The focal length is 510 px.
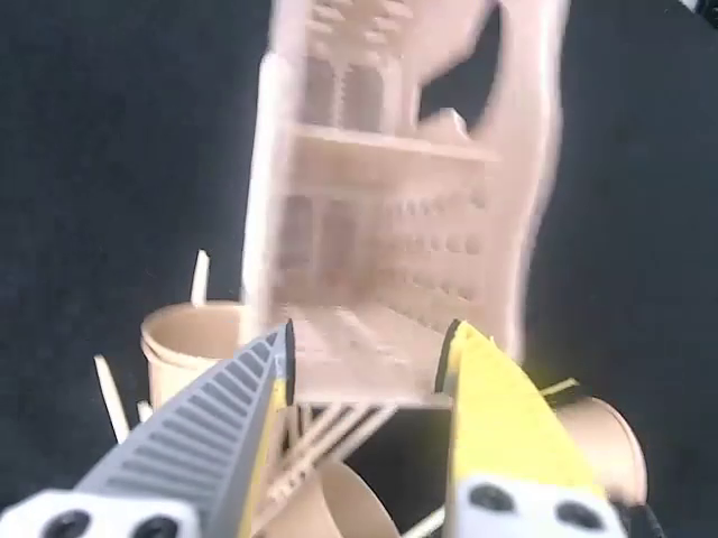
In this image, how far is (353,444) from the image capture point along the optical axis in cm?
31.1

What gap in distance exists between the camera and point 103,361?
271mm

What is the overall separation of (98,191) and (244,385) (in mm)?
202

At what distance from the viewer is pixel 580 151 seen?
0.341m

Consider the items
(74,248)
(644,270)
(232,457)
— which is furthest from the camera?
(644,270)

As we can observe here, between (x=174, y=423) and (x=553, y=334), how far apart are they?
0.305 m

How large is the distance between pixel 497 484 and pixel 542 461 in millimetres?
11

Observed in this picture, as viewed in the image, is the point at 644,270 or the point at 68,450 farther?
the point at 644,270

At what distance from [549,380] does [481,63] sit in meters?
0.212

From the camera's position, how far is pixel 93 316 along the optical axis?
269 mm

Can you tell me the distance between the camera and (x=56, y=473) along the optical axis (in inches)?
10.53

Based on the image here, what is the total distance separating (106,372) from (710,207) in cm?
41.6

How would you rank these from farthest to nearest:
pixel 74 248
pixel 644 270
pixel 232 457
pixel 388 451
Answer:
pixel 644 270 > pixel 388 451 > pixel 74 248 > pixel 232 457

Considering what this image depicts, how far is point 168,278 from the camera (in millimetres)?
278

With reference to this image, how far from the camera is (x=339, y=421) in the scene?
304mm

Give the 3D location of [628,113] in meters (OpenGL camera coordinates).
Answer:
(0.193, 0.101, -0.349)

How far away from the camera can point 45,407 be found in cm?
26.4

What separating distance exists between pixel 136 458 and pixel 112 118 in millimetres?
228

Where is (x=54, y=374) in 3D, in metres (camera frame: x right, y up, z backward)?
(-0.150, -0.058, -0.265)

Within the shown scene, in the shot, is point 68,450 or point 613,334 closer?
point 68,450

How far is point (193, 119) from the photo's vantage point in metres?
0.276

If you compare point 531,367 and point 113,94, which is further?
point 531,367

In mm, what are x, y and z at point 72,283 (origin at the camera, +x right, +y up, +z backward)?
(-141, -11, -265)
